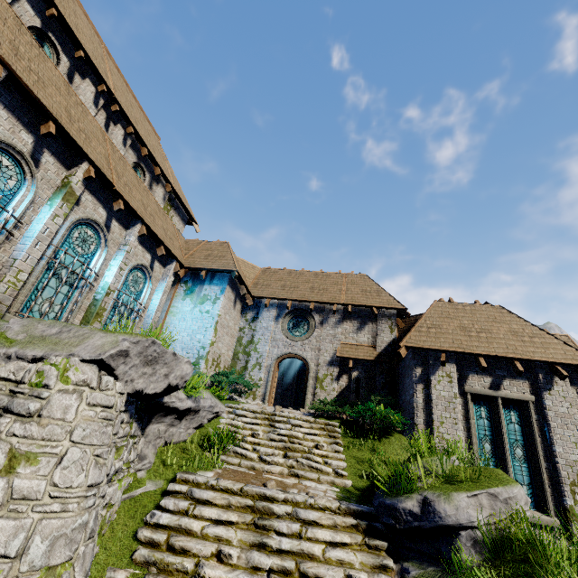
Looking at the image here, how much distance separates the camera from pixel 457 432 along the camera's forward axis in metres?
10.5

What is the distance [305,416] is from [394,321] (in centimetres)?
713

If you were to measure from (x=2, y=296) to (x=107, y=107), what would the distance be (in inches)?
445

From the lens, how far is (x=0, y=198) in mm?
7414

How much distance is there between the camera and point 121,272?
11352 millimetres

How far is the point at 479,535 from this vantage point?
17.6 feet

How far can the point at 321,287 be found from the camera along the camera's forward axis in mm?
17953

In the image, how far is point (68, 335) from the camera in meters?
5.46

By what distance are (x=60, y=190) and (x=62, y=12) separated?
8.53m

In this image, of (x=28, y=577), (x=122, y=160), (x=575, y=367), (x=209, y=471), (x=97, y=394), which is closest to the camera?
(x=28, y=577)

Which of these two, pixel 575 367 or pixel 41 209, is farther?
pixel 575 367

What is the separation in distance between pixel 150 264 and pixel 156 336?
797 cm

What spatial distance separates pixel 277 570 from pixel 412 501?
293 centimetres

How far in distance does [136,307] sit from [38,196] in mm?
5754

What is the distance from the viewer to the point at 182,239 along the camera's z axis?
18.2m

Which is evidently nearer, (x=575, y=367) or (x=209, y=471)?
(x=209, y=471)

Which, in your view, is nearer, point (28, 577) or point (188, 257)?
point (28, 577)

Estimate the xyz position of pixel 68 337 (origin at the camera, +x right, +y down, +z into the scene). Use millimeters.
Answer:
(-4131, 904, 5406)

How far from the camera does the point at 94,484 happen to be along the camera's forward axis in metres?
4.23

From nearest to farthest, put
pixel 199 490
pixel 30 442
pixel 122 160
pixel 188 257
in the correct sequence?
pixel 30 442 < pixel 199 490 < pixel 122 160 < pixel 188 257

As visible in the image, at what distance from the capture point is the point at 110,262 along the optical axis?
37.1 feet

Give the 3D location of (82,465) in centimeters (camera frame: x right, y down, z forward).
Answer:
(-296, 253, 414)

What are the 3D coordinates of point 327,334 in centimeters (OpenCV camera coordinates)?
(212, 252, 1598)
